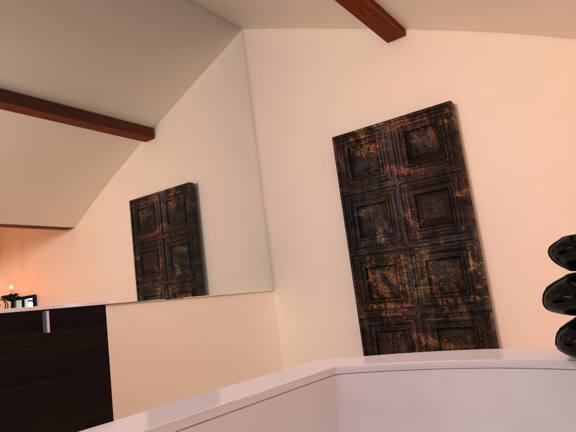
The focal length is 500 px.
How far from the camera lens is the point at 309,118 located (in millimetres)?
2853

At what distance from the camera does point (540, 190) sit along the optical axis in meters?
2.12

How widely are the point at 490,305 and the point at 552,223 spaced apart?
0.43 metres

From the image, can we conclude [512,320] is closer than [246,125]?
Yes

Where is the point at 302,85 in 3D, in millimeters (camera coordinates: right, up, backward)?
(83, 874, -2901)

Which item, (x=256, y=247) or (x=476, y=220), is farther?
(x=256, y=247)

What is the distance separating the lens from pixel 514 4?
76.2 inches

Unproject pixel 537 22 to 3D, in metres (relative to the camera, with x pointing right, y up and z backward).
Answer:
(1.02, 0.87, -2.03)

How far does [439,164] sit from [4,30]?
190 cm

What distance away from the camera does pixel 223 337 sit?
2.55m

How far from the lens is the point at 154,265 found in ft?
7.41

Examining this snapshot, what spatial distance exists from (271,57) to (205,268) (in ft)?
4.63

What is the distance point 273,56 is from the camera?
10.0 ft

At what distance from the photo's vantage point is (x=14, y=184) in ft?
5.96

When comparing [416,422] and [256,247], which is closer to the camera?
[416,422]

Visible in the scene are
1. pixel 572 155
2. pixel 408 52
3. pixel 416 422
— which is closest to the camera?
pixel 416 422

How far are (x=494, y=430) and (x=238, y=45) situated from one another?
282cm

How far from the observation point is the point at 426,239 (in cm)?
235

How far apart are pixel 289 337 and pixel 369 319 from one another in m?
0.56

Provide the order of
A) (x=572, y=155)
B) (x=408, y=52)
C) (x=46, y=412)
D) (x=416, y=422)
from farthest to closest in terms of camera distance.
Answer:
(x=408, y=52)
(x=572, y=155)
(x=46, y=412)
(x=416, y=422)

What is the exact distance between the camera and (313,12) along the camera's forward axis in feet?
8.64

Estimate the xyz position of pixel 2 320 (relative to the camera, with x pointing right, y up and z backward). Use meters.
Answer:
(-0.78, -0.23, -1.36)

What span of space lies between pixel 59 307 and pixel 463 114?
1.89m
